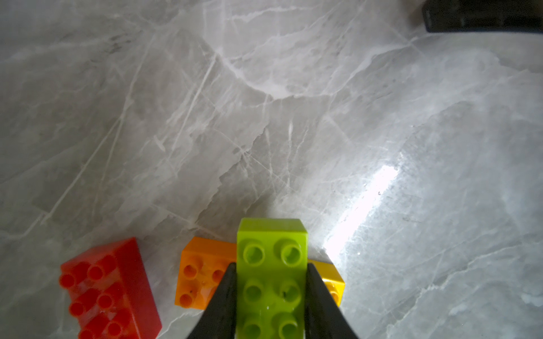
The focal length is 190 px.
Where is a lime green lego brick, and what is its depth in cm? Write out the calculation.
Location: (272, 240)
Edge pixels: (237, 278), (305, 278)
Size in pixels = 305 - 237 = 68 px
Actual size ≈ 3.0 cm
Distance = focal length * actual size / size in pixels = 190 * 3.0 / 68 = 8.4 cm
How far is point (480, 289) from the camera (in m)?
0.137
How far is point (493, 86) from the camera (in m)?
0.127
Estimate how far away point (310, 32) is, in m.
0.121
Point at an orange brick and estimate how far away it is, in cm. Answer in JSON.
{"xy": [208, 256], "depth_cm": 11.0}
